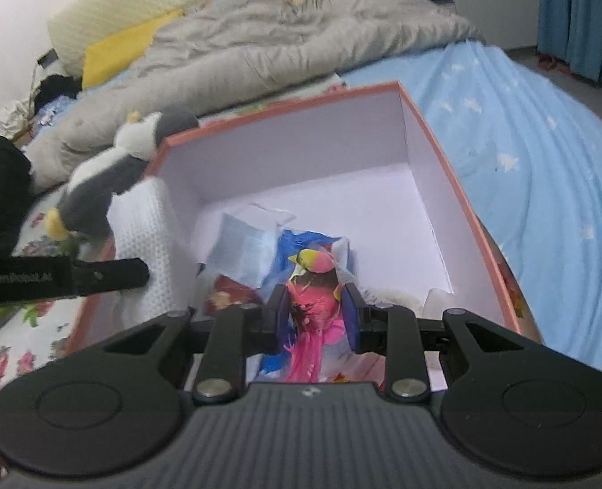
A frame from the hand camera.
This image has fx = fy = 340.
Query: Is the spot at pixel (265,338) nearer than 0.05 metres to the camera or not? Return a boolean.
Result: false
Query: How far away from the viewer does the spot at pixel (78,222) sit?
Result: 0.405 metres
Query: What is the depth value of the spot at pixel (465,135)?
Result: 0.419 metres
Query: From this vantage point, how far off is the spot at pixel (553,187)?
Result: 0.312 metres
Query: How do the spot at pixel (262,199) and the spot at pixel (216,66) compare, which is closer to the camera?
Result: the spot at pixel (262,199)
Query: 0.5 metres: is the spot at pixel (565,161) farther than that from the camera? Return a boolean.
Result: false
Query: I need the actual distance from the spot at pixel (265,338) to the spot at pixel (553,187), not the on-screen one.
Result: 0.390 metres
